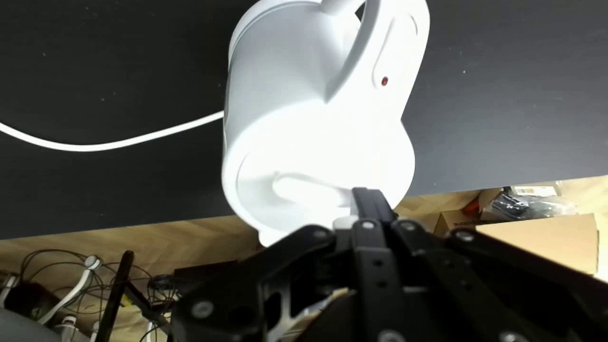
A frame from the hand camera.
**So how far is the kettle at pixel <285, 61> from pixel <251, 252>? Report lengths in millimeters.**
Estimated: 1823 mm.

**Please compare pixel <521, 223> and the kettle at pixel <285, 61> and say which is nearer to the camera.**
It looks like the kettle at pixel <285, 61> is nearer.

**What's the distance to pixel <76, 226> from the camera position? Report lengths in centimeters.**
Roughly 49.8 cm.

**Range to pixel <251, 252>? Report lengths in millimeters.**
Approximately 1940 mm.

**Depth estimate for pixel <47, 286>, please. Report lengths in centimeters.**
About 198.5 cm from the camera.

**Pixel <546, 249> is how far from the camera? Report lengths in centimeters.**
That's 139.7 cm.

